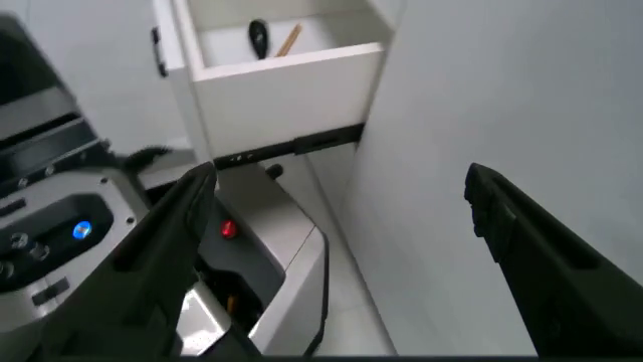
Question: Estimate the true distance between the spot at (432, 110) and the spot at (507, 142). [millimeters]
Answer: 90 millimeters

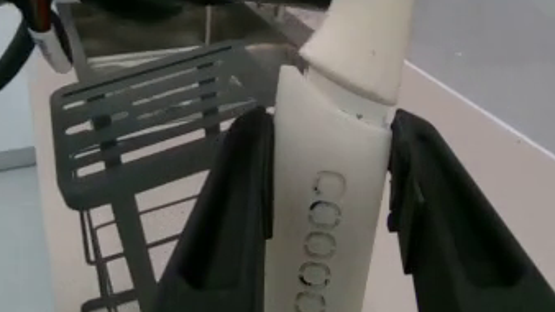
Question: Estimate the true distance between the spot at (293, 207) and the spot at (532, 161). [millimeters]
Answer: 546 millimeters

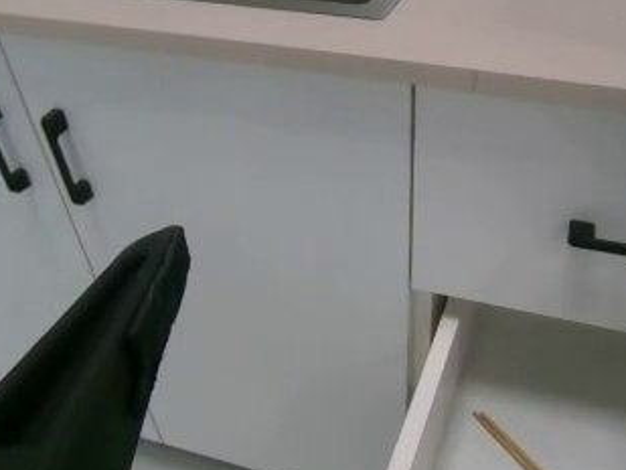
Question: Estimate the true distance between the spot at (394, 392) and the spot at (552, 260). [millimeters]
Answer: 258 millimeters

